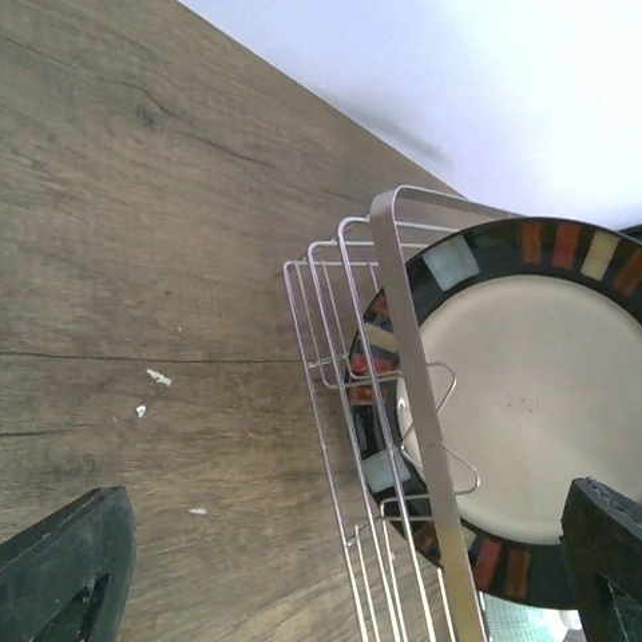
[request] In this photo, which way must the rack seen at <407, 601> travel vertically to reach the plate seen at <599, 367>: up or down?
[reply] up
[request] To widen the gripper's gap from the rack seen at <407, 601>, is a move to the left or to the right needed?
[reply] left
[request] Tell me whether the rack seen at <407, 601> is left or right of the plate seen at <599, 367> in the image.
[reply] left
